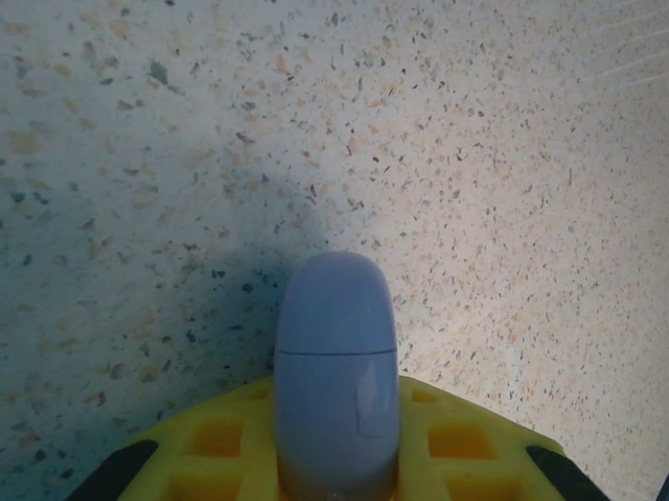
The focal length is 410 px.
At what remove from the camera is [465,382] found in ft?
0.477

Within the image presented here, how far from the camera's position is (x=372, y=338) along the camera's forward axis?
0.216 ft

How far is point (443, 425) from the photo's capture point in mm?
71

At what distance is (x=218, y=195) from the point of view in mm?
87

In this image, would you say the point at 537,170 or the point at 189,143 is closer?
the point at 189,143

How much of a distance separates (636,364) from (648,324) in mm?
36

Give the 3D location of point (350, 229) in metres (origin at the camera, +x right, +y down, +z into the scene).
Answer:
(0.004, -0.006, 0.110)

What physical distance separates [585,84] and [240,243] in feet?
0.689

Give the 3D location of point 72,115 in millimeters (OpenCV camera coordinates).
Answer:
(-46, -24, 70)

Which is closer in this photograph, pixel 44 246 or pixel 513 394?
pixel 44 246

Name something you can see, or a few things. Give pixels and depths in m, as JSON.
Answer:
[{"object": "lilac charging case", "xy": [335, 355], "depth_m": 0.063}]

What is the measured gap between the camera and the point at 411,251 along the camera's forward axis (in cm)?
12.6

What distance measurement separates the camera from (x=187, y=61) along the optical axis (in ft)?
0.271

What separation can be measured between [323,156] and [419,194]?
0.126 feet

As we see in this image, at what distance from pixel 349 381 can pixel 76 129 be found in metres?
0.064

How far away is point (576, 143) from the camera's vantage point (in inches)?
7.98

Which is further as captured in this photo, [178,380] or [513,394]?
[513,394]

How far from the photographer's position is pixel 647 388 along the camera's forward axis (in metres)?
0.284
